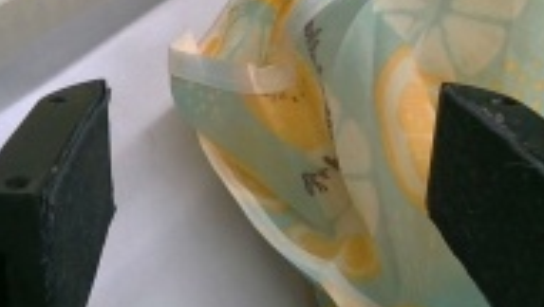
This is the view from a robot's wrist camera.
Input: How far is the surface at column 434, row 257 from me, looking through this camera?
Output: I'd say 5 in.
Input: Distance from camera: which is greater, the surface at column 363, row 44 or the surface at column 135, row 206?
Output: The surface at column 135, row 206 lies farther out.
Input: Give me the range from the camera to the surface at column 252, row 78.
Output: Its depth is about 6 in.
Input: Tell me if the surface at column 21, row 78 is nearer to the camera than 20 in. (Y/N)
Output: Y
